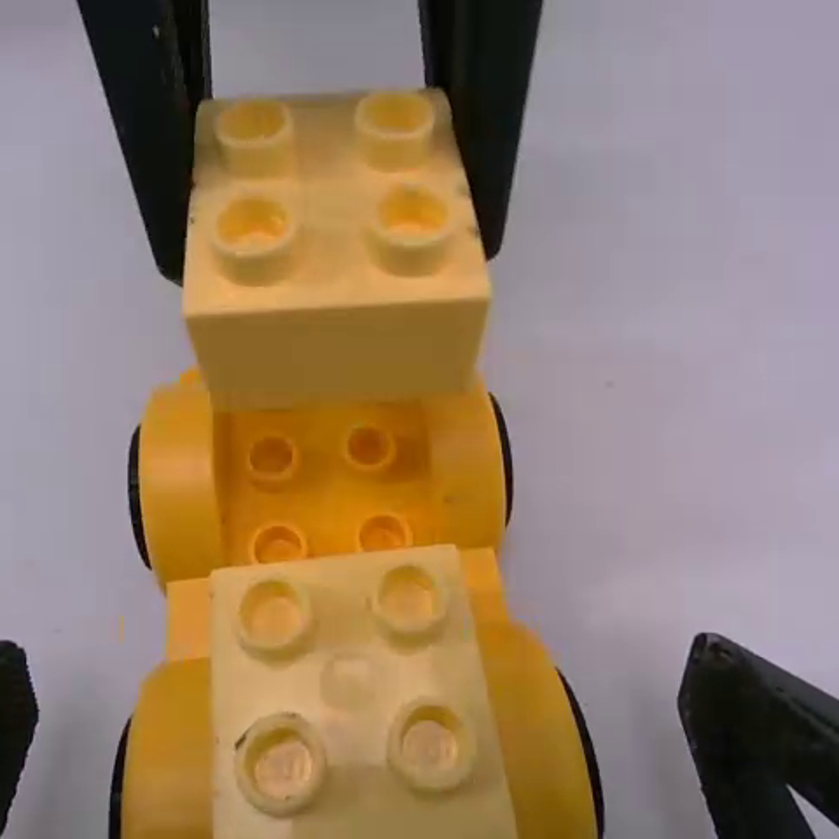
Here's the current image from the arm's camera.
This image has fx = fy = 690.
Operator: Tell me how far the end effector's fingertips are from the black wheel at 579,717.
[A] 0.5 inches
[B] 0.3 inches
[C] 0.1 inches
[D] 1.2 inches
Robot: D
Operator: How should the TCP move, along its own three axes, to reach the light yellow block at 338,287?
[A] 0.1 inches to the left, 2.2 inches down, 0.1 inches back
[B] 0.1 inches to the left, 2.2 inches up, 0.1 inches back
Robot: B
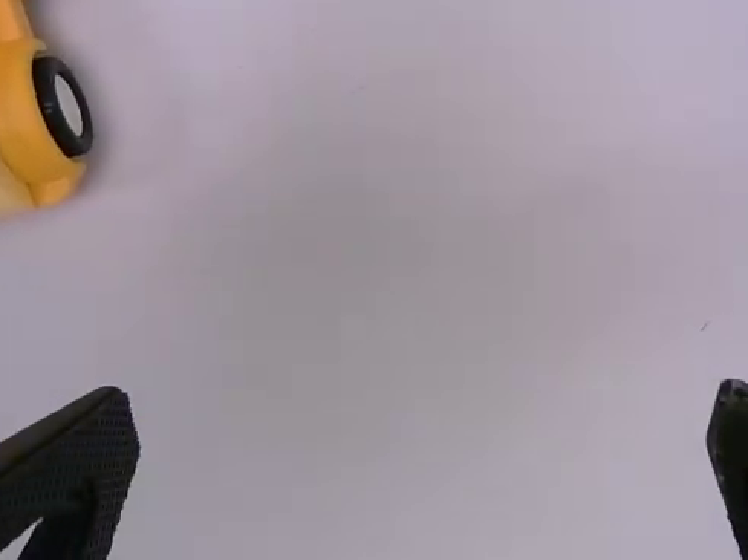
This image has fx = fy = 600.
Operator: Tell me how far the end effector's fingertips are from the black wheel at 63,104.
[A] 9.6 inches
[B] 4.8 inches
[C] 2.4 inches
Robot: B
